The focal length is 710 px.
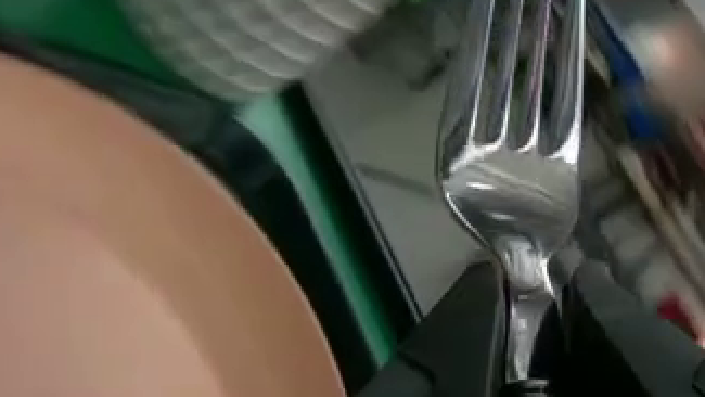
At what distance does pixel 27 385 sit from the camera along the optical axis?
0.829ft

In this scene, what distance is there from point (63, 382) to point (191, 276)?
3.15 inches

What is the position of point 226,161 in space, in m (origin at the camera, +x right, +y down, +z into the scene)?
(-0.067, -0.021, 0.407)

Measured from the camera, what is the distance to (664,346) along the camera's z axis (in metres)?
0.072

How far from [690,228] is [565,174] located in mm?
3645

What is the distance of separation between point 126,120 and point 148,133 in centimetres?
1.1

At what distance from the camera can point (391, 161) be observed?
279.1cm

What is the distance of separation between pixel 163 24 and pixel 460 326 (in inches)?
14.81

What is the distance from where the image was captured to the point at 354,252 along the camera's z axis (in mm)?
479

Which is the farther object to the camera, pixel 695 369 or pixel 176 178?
pixel 176 178

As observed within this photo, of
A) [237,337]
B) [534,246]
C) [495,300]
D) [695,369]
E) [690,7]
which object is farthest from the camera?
[690,7]

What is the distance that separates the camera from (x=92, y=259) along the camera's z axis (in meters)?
0.303

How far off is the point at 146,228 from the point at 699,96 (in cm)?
397.0

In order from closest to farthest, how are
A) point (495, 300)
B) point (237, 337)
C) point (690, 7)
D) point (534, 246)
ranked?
point (495, 300) → point (534, 246) → point (237, 337) → point (690, 7)

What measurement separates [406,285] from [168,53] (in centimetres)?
20.8

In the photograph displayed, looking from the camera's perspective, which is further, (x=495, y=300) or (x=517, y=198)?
(x=517, y=198)

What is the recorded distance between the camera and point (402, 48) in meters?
3.437

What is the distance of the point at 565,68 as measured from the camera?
0.404 feet

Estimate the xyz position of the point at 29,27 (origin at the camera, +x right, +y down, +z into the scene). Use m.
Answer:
(-0.149, -0.081, 0.362)

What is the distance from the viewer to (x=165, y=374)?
297 mm

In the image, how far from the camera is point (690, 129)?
140.87 inches

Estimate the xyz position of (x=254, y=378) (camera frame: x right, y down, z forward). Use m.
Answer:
(-0.041, 0.079, 0.321)
